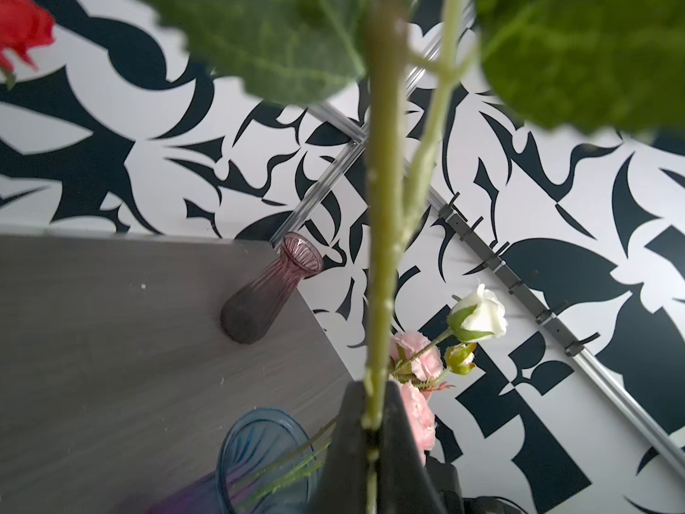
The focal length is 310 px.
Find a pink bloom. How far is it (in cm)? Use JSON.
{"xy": [427, 366], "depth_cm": 33.7}
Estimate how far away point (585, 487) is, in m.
0.631
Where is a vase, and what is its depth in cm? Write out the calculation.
Location: (254, 305)
Edge pixels: (230, 336), (311, 242)
Size in pixels = √((311 - 230)² + (336 - 242)²) = 124 px
Real size ≈ 23.2 cm
Distance from the camera = focal length × real size / size in pixels = 310 × 23.2 / 124 = 58.0 cm
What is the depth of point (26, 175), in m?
0.459
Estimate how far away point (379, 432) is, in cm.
7.3
